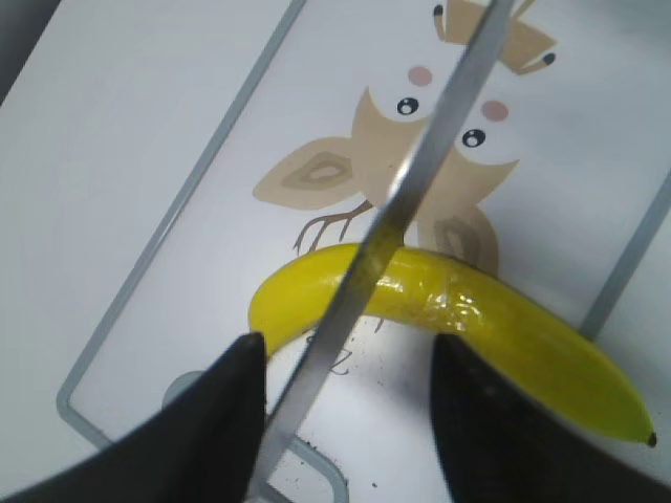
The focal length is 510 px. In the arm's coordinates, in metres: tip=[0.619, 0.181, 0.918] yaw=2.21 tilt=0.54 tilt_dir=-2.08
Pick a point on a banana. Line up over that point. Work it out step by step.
Banana: pixel (427, 290)
Where the gripper would land: (411, 329)
Error right in the picture ≈ 0.011 m
Error up in the picture ≈ 0.019 m
Picture right, in the arm's axes = (cos(yaw), sin(yaw)) = (cos(2.21), sin(2.21)) = (-0.597, 0.803)
Picture up, in the arm's axes = (-sin(yaw), cos(yaw)) = (-0.803, -0.597)
Move = error right * picture right + error up * picture up = 0.011 * (-0.597, 0.803) + 0.019 * (-0.803, -0.597) = (-0.022, -0.003) m
New position = tip + move = (0.619, 0.181) + (-0.022, -0.003) = (0.597, 0.178) m
Length of the move = sqrt((-0.022)^2 + (-0.003)^2) = 0.022 m
Lined up before moving (within 0.02 m)? 0.022 >= 0.02, so no
